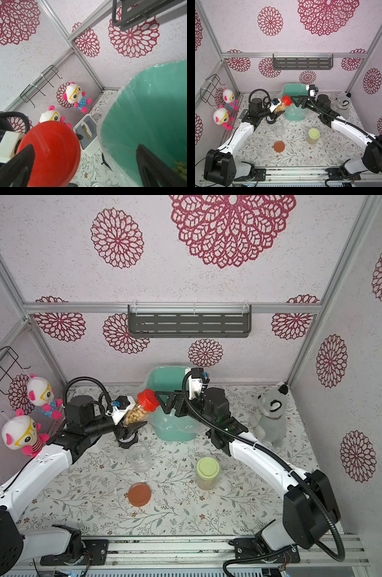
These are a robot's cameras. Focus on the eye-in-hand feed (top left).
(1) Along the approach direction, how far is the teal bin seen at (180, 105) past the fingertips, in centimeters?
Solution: 14.1
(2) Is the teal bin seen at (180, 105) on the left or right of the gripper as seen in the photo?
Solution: right
